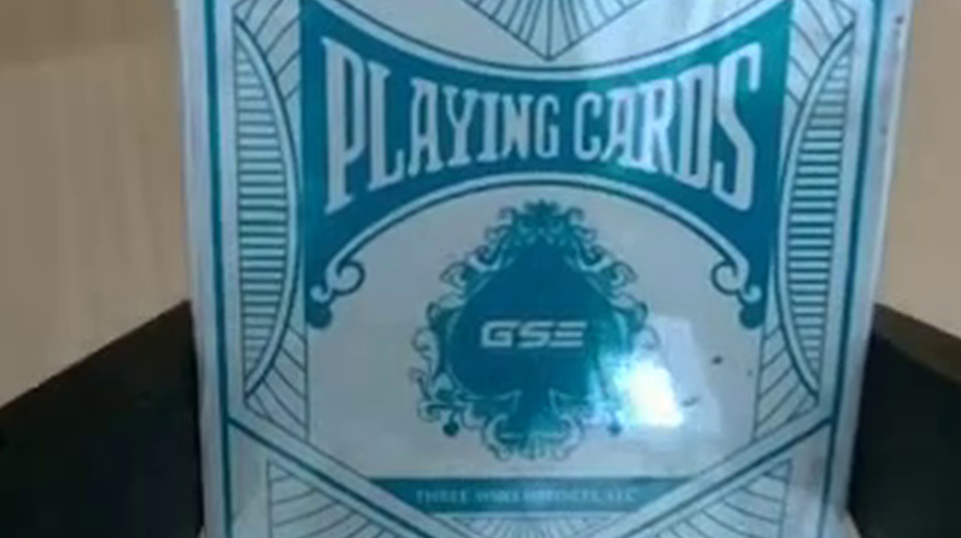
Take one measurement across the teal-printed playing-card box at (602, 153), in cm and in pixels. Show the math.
Real size: about 6.4 cm
Endpoints: (187, 153), (888, 153)
Apparent size = 888 - 187 = 701 px
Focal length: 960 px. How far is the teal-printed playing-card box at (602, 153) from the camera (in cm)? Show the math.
Depth = focal length * real size / apparent size = 960 * 6.4 / 701 = 8.8 cm
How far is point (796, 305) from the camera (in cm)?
9.1
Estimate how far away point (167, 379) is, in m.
0.08
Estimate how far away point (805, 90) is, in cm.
8.7
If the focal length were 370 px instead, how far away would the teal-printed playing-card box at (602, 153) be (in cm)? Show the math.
Depth = focal length * real size / apparent size = 370 * 6.4 / 701 = 3.4 cm
